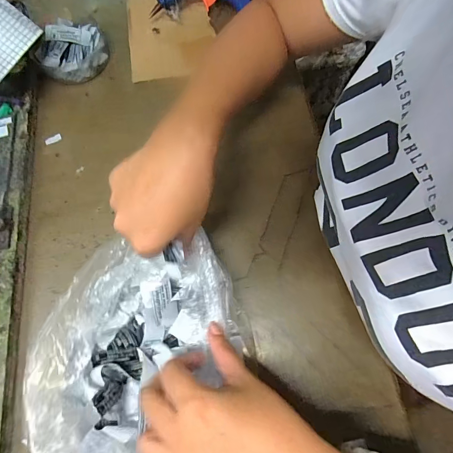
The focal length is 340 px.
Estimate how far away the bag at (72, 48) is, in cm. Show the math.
Opposite edges: (34, 52), (109, 52)
Actual size ≈ 10.4 cm
Size in the image = 109 - 34 = 75 px
Distance = focal length · actual size / size in the image = 340 · 10.4 / 75 = 47.1 cm
